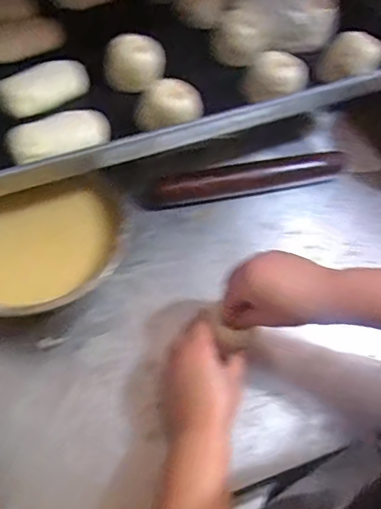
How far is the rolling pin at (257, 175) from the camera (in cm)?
66.9
